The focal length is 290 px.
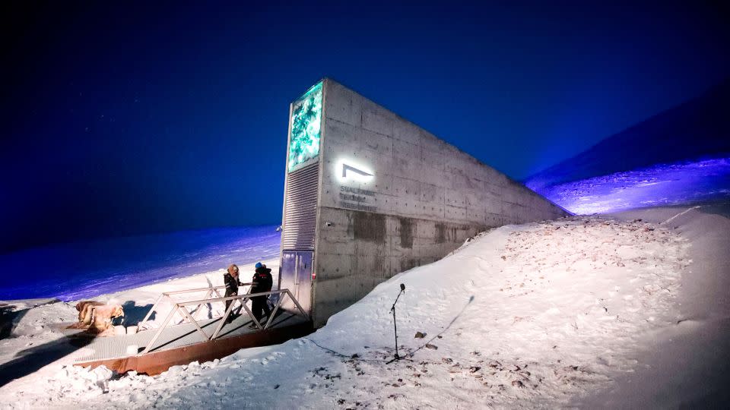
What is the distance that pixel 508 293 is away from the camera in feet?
27.6

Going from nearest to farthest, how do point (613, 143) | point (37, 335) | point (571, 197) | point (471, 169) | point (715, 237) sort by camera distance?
point (715, 237) → point (37, 335) → point (471, 169) → point (571, 197) → point (613, 143)

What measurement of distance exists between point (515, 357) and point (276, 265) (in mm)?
16330

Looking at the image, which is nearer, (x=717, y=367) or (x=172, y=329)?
(x=717, y=367)

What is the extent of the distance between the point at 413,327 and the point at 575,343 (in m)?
3.73

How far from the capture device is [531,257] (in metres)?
10.3

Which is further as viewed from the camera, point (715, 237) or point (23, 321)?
point (23, 321)

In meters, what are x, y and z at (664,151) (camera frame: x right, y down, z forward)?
(44.13, -7.91, 42.34)

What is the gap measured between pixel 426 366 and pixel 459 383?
895mm

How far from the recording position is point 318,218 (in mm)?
9453

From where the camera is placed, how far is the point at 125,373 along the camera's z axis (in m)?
6.21

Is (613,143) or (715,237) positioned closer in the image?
(715,237)

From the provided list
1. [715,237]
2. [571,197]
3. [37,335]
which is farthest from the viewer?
[571,197]

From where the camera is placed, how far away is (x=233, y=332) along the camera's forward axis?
7.89m

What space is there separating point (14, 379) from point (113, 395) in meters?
3.54

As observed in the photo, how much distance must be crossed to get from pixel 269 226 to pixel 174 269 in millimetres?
20646

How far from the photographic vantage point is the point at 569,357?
5.01m

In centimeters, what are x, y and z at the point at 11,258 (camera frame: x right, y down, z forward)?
(-7323, 1112, 5953)

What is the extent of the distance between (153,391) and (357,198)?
24.0ft

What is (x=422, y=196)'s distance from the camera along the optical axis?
41.0 ft

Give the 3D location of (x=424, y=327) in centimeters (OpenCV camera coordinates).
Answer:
(163, 335, 784)

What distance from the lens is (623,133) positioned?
244 ft

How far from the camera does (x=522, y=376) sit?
4.67 m
